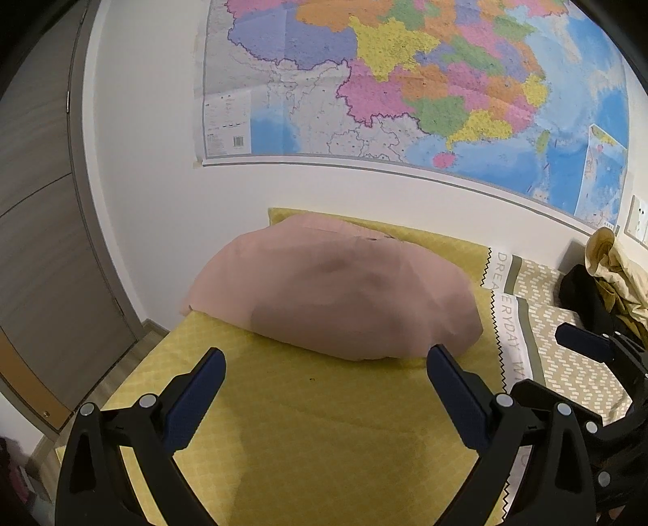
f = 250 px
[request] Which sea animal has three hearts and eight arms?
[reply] The octopus
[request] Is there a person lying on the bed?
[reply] No, nobody is lying on the bed.
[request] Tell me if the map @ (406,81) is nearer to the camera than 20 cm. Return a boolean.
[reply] False
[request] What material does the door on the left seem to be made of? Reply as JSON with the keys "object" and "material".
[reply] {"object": "door", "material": "wood or wood-look laminate"}
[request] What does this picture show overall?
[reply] A robot gripper's dark jaws reach over a yellow-covered bed with a pink, pillow-like item on it, below a colourful map on a white wall.
